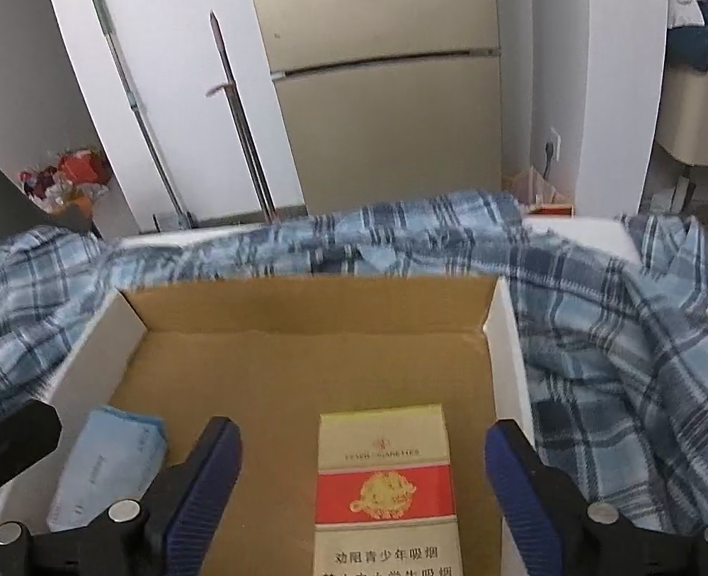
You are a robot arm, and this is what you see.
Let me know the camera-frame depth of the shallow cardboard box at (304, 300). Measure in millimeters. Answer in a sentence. The shallow cardboard box at (304, 300) appears at a camera distance of 246mm.
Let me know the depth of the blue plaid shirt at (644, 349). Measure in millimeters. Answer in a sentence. The blue plaid shirt at (644, 349) appears at a camera distance of 179mm.
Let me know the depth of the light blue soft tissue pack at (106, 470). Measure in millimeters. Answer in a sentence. The light blue soft tissue pack at (106, 470) appears at a camera distance of 169mm.
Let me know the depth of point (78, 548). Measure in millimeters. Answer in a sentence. Point (78, 548) appears at a camera distance of 60mm.
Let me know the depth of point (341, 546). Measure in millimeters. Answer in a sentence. Point (341, 546) appears at a camera distance of 143mm.
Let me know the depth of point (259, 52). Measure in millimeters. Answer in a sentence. Point (259, 52) appears at a camera distance of 1298mm.
